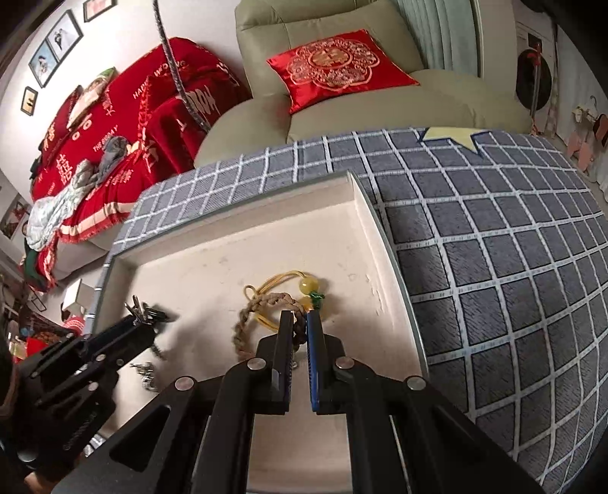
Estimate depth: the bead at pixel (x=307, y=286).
~15.4 centimeters
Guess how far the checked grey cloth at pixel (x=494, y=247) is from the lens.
~13.8 centimeters
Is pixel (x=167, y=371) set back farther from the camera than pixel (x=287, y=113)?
No
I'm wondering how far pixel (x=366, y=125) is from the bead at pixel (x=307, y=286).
~45.4 centimeters
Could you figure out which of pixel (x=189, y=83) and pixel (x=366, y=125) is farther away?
Pixel (x=189, y=83)
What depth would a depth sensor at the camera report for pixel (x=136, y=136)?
~102.6 centimeters
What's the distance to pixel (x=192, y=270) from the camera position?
~20.9 centimeters
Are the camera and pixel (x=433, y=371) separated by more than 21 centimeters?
No
